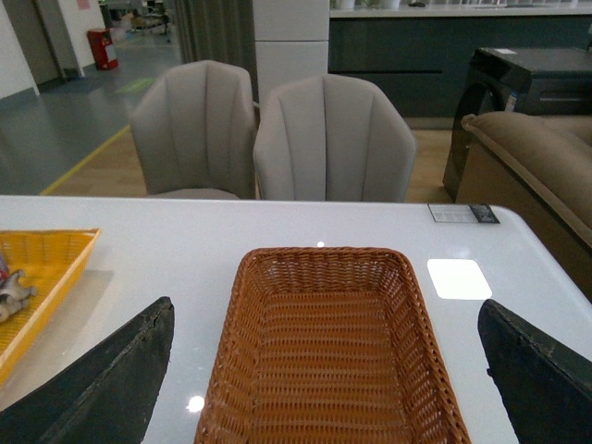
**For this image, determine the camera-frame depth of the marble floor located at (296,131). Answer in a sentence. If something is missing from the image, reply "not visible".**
not visible

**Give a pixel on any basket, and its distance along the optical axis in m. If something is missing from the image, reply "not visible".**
(324,258), 0.542 metres

